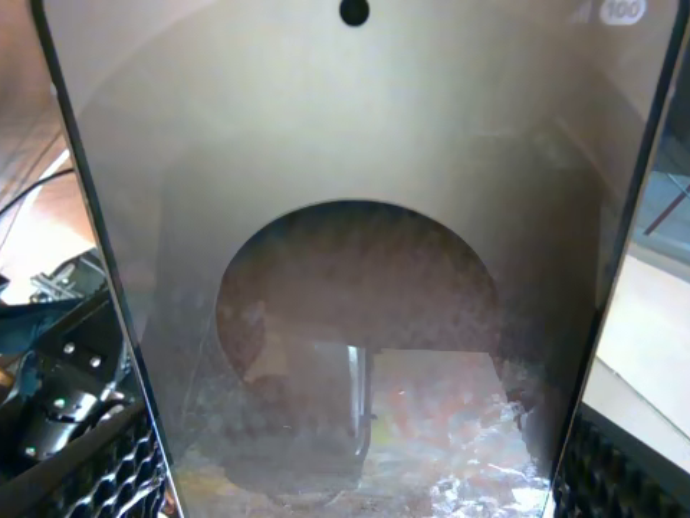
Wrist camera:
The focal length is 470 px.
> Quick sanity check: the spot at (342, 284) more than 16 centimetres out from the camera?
No
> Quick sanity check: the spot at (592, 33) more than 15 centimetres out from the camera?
No
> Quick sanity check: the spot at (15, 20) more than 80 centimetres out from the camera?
No
